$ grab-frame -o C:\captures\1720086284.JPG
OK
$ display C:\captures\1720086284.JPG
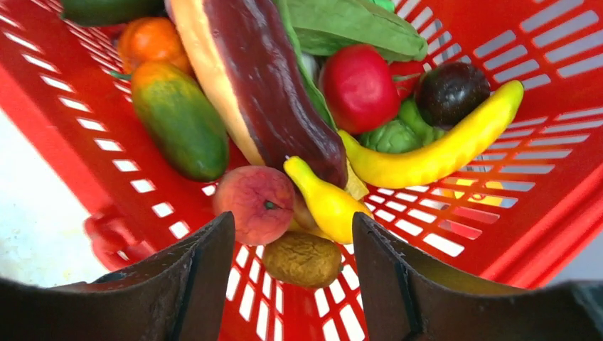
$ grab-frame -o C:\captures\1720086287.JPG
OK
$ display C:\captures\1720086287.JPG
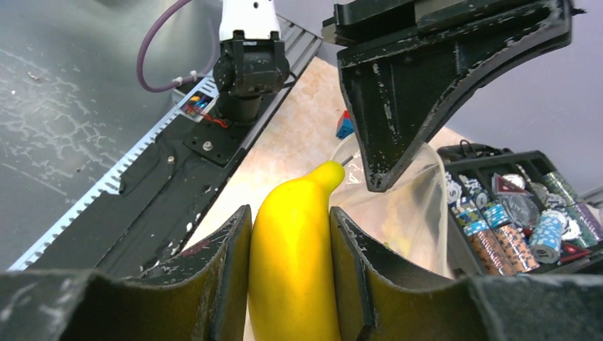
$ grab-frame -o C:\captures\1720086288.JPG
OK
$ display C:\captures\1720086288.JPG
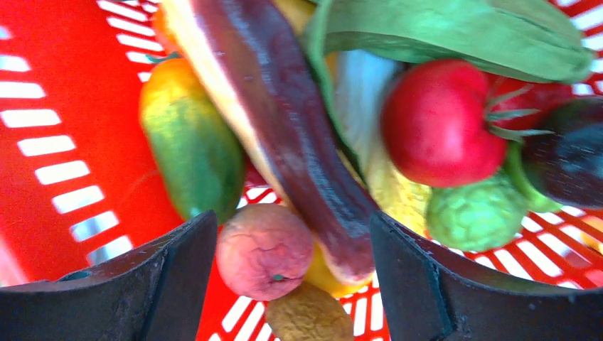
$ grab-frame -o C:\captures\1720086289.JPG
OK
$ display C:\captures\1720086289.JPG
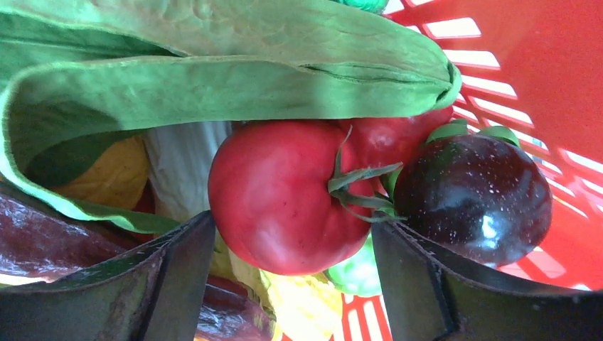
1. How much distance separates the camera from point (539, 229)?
The camera is 4.9 inches from point (539, 229).
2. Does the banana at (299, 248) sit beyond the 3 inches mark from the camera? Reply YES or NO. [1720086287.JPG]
YES
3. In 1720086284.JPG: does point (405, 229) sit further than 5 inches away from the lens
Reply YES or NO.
YES
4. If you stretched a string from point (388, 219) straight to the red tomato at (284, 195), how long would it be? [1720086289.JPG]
About 1.8 inches, straight-line.
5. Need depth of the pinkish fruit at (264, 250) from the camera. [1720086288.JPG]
7.4 inches or so.
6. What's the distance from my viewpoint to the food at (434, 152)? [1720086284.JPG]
Maybe 9.9 inches.
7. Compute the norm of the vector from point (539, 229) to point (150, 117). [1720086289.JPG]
Just about 6.2 inches.
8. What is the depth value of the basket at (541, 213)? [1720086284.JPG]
About 6.8 inches from the camera.
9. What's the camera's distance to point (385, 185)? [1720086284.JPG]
That's 10.8 inches.
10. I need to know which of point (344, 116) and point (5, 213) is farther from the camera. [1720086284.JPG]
That would be point (5, 213).
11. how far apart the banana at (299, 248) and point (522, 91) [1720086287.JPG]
Straight line: 26.9 inches.
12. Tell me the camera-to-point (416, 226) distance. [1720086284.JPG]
About 9.3 inches from the camera.
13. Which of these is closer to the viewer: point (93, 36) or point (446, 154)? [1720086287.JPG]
Point (93, 36) is nearer.
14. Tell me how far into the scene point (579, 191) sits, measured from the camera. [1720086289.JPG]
5.1 inches from the camera.
